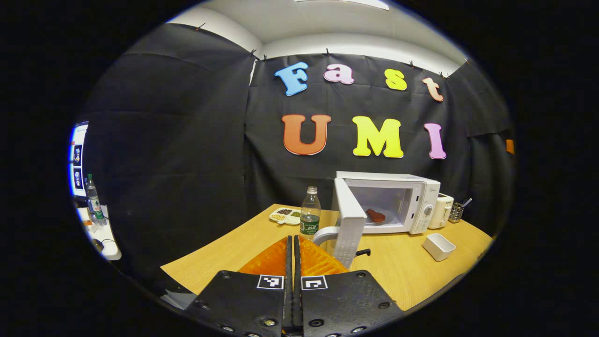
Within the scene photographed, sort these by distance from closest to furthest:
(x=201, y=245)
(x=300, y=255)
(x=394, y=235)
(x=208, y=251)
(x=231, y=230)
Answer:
1. (x=300, y=255)
2. (x=208, y=251)
3. (x=394, y=235)
4. (x=201, y=245)
5. (x=231, y=230)

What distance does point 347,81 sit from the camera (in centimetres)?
87.6

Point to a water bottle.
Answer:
[310, 211]

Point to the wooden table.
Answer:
[402,276]

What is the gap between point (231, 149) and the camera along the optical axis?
0.866m

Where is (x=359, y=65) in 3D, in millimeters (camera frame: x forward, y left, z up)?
(838, -492, 959)

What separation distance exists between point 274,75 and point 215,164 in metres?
0.883

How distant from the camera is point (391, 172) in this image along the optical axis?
2.762ft

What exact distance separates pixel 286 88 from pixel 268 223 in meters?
1.003

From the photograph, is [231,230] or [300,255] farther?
[231,230]

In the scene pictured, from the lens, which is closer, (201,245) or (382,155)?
(201,245)

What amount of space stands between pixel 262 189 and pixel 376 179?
2.413 ft

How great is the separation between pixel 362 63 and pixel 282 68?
2.159 feet

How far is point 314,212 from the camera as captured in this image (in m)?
0.420

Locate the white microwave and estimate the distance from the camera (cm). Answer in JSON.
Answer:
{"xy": [423, 196], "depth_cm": 38.5}

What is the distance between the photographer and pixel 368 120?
0.873 m

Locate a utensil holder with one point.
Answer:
(456,211)

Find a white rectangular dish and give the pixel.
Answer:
(439, 246)

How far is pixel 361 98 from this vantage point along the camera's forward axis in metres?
0.870

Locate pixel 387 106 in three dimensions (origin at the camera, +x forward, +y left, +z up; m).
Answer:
(0.835, -0.637, 0.522)

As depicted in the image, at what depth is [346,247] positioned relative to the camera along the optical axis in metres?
0.153

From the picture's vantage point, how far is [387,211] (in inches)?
23.05
